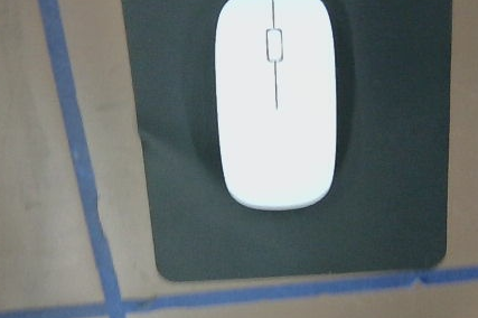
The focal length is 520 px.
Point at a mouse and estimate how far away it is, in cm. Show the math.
Position in the image: (274, 55)
Edge pixels: (216, 100), (336, 96)
Apparent size = √((336 − 216)² + (100 − 96)²) = 120 px
Physical size ≈ 5.9 cm
Depth = focal length × physical size ÷ apparent size = 520 × 5.9 ÷ 120 = 25.6 cm
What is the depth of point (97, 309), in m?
0.306
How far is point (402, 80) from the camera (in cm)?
27.0
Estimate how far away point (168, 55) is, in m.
0.268
